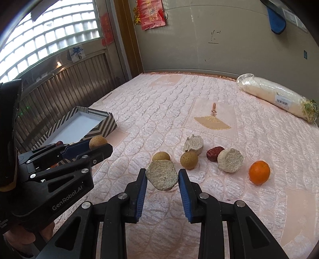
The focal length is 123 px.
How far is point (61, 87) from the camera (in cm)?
36.6
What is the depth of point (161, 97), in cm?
33.0
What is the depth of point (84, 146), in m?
0.146
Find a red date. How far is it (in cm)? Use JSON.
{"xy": [214, 153], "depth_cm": 15.5}
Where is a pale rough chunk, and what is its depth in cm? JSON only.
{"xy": [162, 174], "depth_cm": 11.0}
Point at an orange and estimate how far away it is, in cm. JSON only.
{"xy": [259, 172], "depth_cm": 11.2}
